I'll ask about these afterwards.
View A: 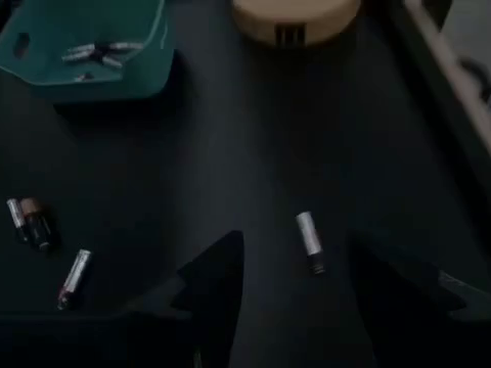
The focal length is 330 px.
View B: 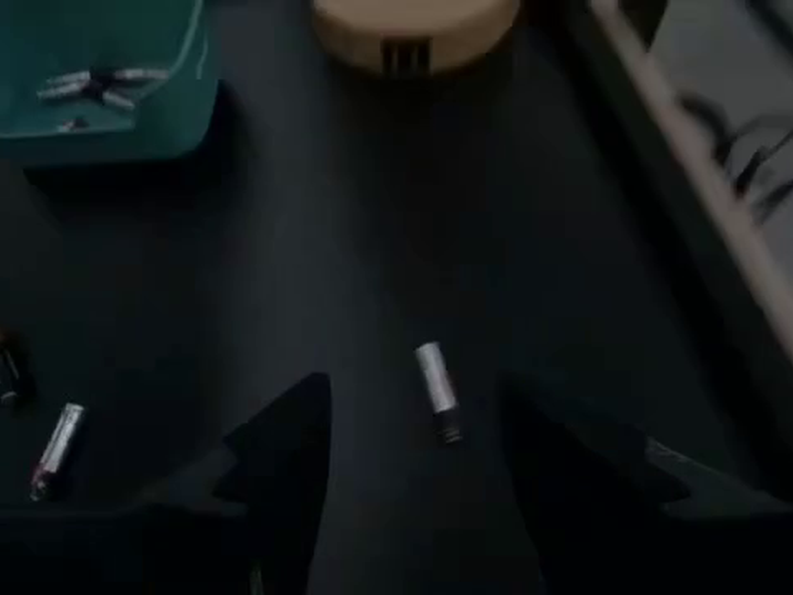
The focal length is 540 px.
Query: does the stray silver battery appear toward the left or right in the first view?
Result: left
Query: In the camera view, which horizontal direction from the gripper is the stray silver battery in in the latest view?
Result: left
